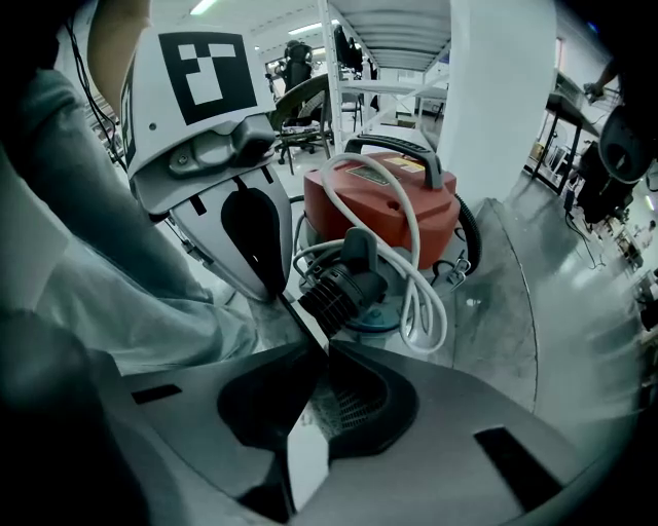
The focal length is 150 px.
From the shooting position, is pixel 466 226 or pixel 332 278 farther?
pixel 466 226

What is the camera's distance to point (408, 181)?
0.168 metres

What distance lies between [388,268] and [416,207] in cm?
6.9

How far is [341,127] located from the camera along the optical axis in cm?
58.9

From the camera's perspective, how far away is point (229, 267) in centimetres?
10.6

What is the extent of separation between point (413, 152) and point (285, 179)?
1.318 metres

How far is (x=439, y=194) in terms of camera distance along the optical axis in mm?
152

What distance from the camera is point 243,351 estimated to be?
1.204ft

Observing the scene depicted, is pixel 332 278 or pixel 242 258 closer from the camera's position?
pixel 242 258

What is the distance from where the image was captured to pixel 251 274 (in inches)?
4.72

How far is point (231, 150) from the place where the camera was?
8.6cm

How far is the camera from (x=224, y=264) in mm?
103

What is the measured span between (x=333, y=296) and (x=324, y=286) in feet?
0.042

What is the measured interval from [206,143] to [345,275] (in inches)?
5.98

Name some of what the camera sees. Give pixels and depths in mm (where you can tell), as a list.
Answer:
- black ribbed hose cuff (344, 292): 136 mm
- white pillar (503, 92)

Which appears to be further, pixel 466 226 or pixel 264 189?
pixel 466 226

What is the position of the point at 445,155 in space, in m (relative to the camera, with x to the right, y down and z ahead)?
(0.387, -0.356, 0.374)

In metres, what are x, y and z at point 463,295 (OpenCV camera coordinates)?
(0.505, 0.117, 0.466)
